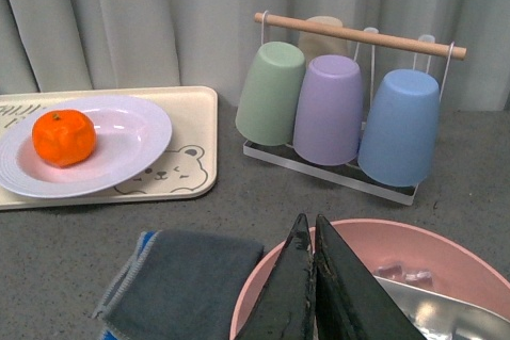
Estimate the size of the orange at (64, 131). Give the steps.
Physical size ≈ 7.3 cm
Opposite edges: (64, 110), (64, 166)
Size in pixels = 166 - 110 = 56 px
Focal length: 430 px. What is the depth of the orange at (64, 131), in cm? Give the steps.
Depth = focal length · physical size / size in pixels = 430 · 7.3 / 56 = 56.1 cm
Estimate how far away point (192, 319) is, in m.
0.362
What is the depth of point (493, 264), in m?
0.433
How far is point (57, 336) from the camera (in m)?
0.366
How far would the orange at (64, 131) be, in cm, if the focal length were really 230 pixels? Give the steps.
Depth = focal length · physical size / size in pixels = 230 · 7.3 / 56 = 30.0 cm
